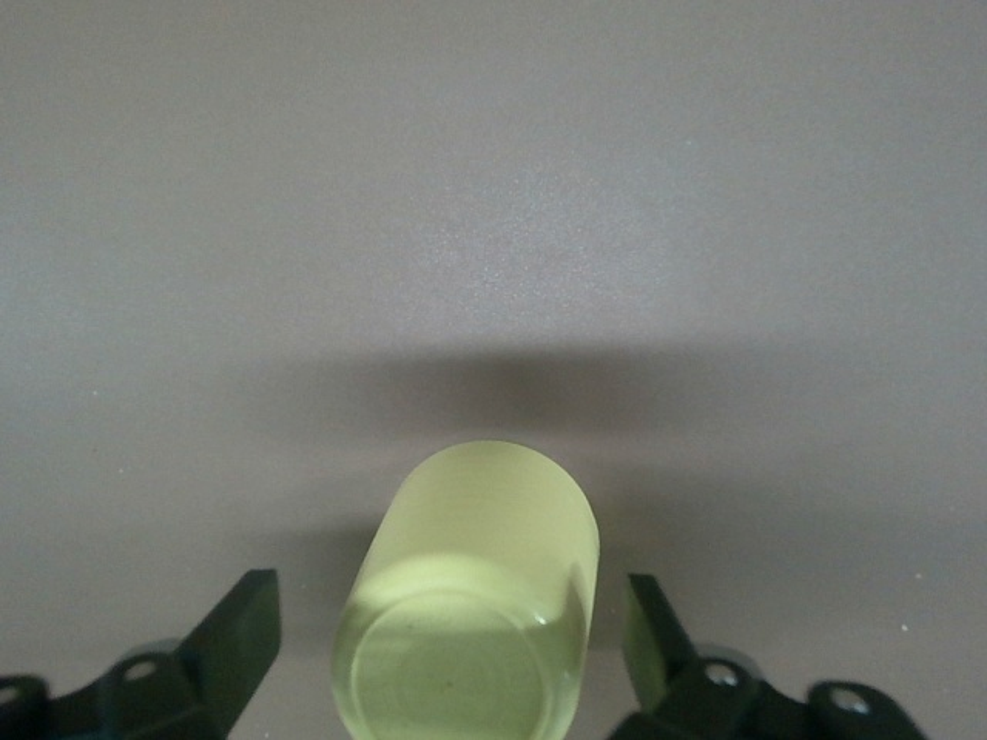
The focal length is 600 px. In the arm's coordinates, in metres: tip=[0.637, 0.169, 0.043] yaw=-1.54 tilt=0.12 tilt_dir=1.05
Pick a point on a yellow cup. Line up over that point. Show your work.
Yellow cup: at (469, 600)
Spot straight below the gripper: (458, 589)
Error right in the picture ≈ 0.008 m
Error up in the picture ≈ 0.015 m
Picture right, in the arm's axes = (cos(yaw), sin(yaw)) = (cos(-1.54), sin(-1.54)) = (0.031, -1.000)
Picture up, in the arm's axes = (-sin(yaw), cos(yaw)) = (1.000, 0.031)
Move = error right × picture right + error up × picture up = 0.008 × (0.031, -1.000) + 0.015 × (1.000, 0.031) = (0.015, -0.008) m
Goal = tip + move = (0.637, 0.169) + (0.015, -0.008) = (0.652, 0.161) m
Distance to move = √(0.015² + (-0.008)²) = 0.017 m
Lined up to begin with (within 0.02 m)? 0.017 < 0.02, so yes
